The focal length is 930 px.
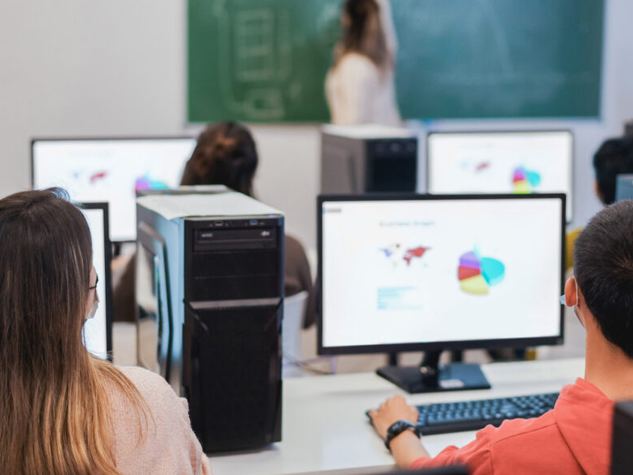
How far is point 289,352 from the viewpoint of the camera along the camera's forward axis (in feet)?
7.71

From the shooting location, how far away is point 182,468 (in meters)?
1.21

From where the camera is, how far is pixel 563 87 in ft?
16.6

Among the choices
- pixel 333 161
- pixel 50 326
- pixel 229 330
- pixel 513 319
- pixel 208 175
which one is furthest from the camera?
pixel 333 161

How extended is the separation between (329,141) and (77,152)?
87 cm

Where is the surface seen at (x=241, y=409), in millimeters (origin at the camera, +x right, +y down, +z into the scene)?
(-137, 315, 1708)

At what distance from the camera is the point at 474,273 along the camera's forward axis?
6.59 ft

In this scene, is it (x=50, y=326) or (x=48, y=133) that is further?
(x=48, y=133)

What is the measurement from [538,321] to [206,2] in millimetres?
2804

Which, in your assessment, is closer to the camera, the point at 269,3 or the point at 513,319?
the point at 513,319

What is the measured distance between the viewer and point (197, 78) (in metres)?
4.38

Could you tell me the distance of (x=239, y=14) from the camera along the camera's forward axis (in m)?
4.40

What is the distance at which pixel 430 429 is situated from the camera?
178cm

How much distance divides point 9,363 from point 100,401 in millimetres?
115

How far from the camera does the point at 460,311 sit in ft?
6.59

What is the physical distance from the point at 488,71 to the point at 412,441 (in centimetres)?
354

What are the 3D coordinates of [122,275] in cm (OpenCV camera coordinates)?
(-51, 10, 244)

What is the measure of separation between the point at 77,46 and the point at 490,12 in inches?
83.6

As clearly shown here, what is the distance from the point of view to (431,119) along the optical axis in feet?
16.0

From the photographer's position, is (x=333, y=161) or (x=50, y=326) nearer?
(x=50, y=326)

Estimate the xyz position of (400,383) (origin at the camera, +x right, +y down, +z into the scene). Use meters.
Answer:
(0.19, 0.33, 2.06)

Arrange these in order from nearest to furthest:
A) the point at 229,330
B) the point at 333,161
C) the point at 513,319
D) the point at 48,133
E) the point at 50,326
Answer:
the point at 50,326 → the point at 229,330 → the point at 513,319 → the point at 333,161 → the point at 48,133

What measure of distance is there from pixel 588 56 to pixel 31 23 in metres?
2.93
